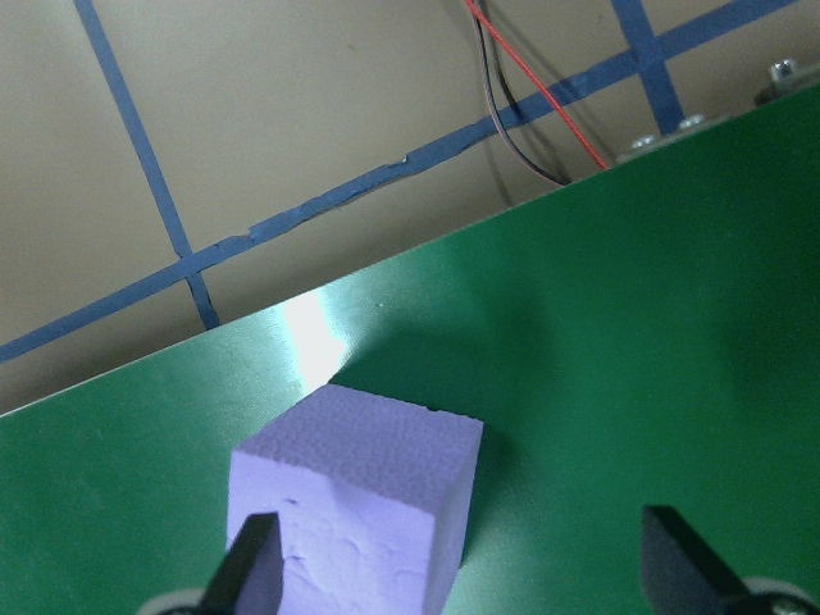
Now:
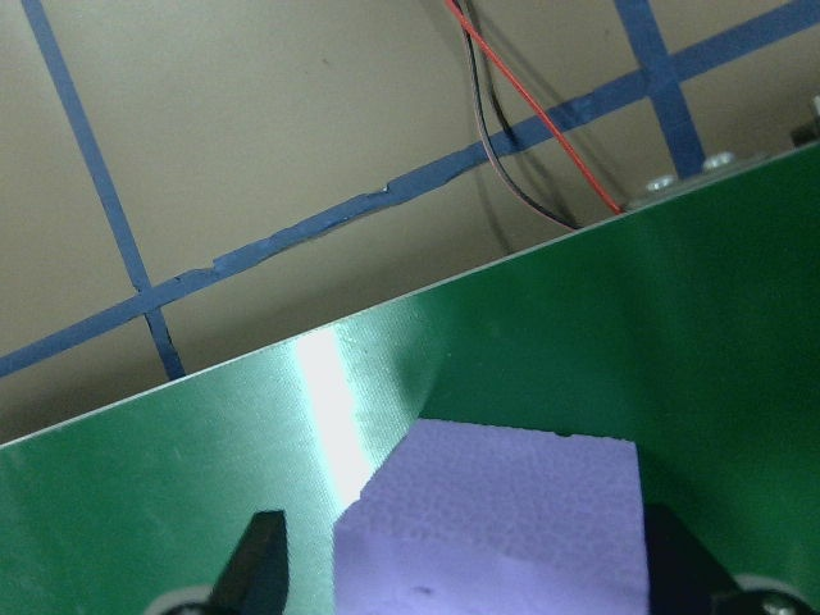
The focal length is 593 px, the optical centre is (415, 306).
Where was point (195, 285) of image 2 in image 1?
[232, 250]
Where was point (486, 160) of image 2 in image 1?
[495, 132]
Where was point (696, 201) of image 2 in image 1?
[672, 155]
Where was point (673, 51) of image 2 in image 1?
[658, 33]
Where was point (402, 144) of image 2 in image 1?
[420, 119]
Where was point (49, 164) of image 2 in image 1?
[97, 144]
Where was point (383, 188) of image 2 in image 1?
[403, 160]
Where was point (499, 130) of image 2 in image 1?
[506, 105]
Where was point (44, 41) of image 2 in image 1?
[92, 32]
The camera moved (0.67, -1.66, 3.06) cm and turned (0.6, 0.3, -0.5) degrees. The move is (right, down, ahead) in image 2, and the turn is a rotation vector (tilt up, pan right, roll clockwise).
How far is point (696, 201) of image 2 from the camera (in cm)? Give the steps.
Same point in image 1: (672, 155)
Lens distortion: small
Without the rotation = (672, 155) rotated by (-0.6, -0.3, 0.5) degrees = (669, 164)
Shift in y = 164 - 201 = -37 px
Pixels from centre = 164 - 306 = -142 px
Depth = (focal length × move down - pixels from centre × move ahead) / shift = (593 × (-1.66) - (-142) × 3.06) / (-37) = (-984.38 - (-434.52)) / (-37) = -549.86 / (-37) = 14.9 cm
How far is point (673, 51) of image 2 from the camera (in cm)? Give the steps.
Same point in image 1: (658, 33)
Lens distortion: small
Without the rotation = (658, 33) rotated by (-0.6, -0.3, 0.5) degrees = (656, 43)
Shift in x = 656 - 673 = -17 px
Pixels from centre = 656 - 415 = 241 px
Depth = (focal length × move right - pixels from centre × move ahead) / shift = (593 × 0.67 - 241 × 3.06) / (-17) = (397.31 - 737.46) / (-17) = -340.15 / (-17) = 20.0 cm
